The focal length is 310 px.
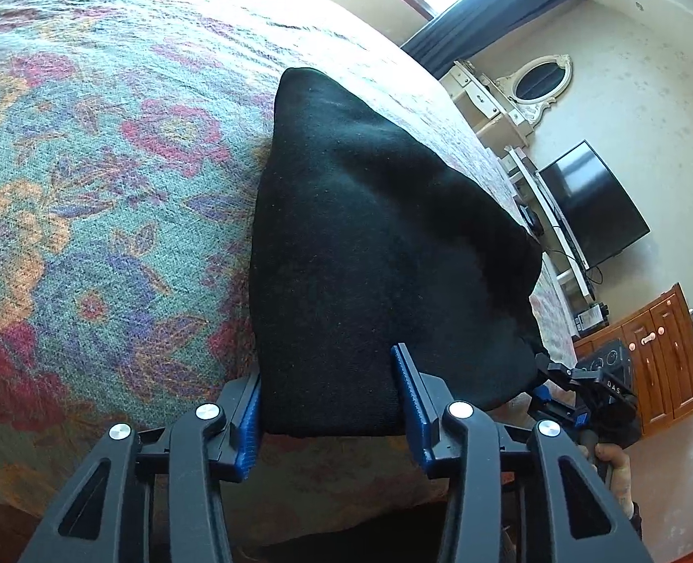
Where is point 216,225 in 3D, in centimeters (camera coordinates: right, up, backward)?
(-6.6, 2.8, -14.3)

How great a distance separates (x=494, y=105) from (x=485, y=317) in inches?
103.86

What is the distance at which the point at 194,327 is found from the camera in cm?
11.4

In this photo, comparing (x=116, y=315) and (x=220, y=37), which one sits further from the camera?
(x=220, y=37)

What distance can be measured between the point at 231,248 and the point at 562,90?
10.746 feet

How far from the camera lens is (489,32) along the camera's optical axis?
7.255ft

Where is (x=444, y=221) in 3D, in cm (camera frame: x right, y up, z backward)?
(6.6, 4.0, -19.6)

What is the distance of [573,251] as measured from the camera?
1504 millimetres

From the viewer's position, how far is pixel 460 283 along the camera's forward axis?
0.19 m

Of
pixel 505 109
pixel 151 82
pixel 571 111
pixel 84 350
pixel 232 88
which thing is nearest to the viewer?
pixel 84 350

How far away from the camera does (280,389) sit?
9.3cm

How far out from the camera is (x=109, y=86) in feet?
0.40

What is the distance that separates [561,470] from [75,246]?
0.591 ft

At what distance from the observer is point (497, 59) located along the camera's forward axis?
97.58 inches

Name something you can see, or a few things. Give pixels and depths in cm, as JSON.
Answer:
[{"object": "pants", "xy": [383, 260], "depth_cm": 13.1}, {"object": "bed", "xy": [82, 201], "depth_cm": 9.5}]

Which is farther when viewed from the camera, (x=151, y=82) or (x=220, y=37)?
(x=220, y=37)

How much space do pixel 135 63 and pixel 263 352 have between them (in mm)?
235

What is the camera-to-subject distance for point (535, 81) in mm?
2184
